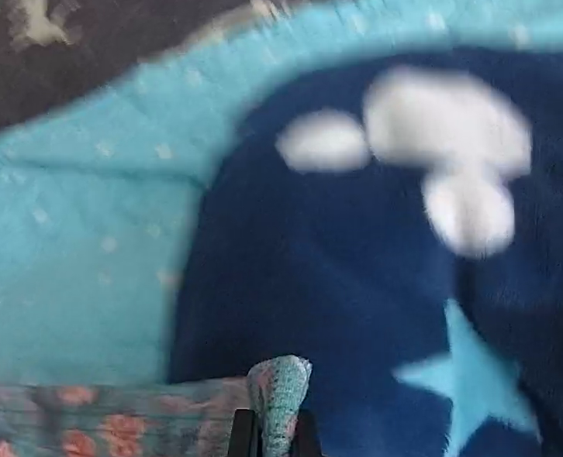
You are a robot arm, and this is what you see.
Input: From where this photo was taken, how far away is the point at (369, 214)?
Output: 142 mm.
Input: Estimate the true distance between the point at (199, 159) and the point at (221, 238).
Output: 420 mm.
Input: Need depth of the navy star blanket near (467, 284) from the camera.
Output: 132 mm.
Input: camera to the point at (497, 124) distance pls
Output: 153 mm.
Input: Does the point at (199, 159) sit beyond the 1000 mm mark from the camera?
Output: No.
Input: Using depth, how far is the navy star blanket near (467, 284) from the point at (458, 417)?
Output: 40 mm.
